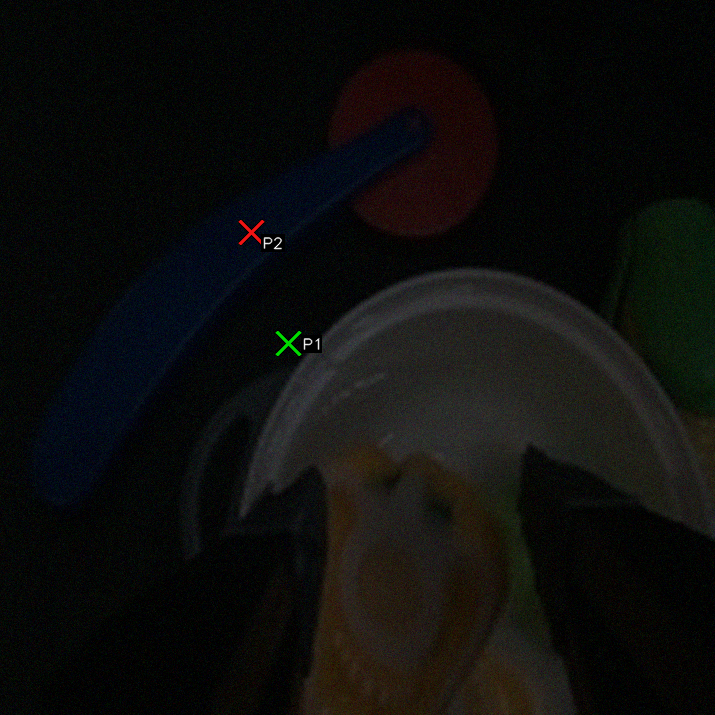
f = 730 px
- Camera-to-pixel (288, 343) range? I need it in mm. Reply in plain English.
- Looks like 210 mm.
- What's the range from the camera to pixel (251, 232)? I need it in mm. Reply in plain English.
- 211 mm from the camera.
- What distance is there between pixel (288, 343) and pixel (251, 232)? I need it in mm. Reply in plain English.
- Straight line: 26 mm.
